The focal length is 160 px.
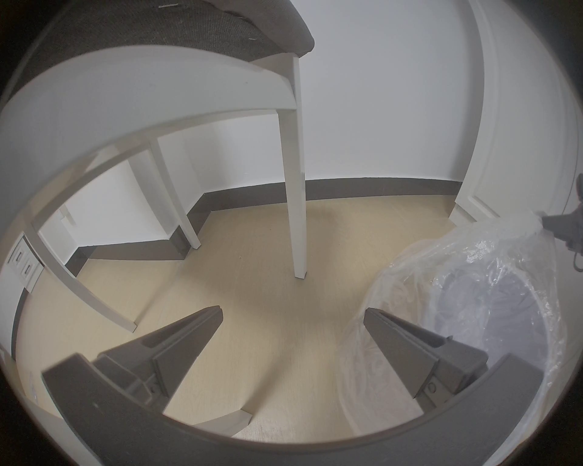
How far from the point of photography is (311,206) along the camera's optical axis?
64.2 cm

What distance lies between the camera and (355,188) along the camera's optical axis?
2.115ft

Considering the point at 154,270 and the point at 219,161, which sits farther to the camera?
the point at 219,161

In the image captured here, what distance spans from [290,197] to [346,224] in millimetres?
354

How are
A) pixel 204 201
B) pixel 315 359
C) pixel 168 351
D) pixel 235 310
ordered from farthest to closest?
pixel 204 201 > pixel 235 310 > pixel 315 359 > pixel 168 351

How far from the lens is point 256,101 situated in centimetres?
8.8

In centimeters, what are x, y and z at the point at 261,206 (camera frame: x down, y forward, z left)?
(-11.7, 66.4, 13.1)

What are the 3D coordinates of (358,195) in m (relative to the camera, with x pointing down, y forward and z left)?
(-0.175, 0.666, -0.299)

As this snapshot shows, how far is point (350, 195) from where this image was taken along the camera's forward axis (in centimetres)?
66.4

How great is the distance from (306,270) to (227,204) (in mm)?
474

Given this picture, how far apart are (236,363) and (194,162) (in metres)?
0.665

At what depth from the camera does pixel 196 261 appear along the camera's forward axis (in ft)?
1.468

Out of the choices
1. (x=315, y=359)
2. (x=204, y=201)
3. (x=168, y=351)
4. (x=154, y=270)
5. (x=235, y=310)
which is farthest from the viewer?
(x=204, y=201)

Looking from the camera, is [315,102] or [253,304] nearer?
[253,304]

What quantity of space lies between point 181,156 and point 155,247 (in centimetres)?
33.3

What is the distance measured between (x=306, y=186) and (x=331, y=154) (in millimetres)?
160

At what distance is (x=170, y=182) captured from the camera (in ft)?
1.125

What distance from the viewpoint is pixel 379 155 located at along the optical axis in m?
0.547

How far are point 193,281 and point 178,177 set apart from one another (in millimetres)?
351

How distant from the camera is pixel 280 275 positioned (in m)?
0.398

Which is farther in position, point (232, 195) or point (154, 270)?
point (232, 195)

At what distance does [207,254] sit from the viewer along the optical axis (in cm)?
47.1

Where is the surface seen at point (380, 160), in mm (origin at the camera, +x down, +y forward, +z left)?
(-307, 561, -365)
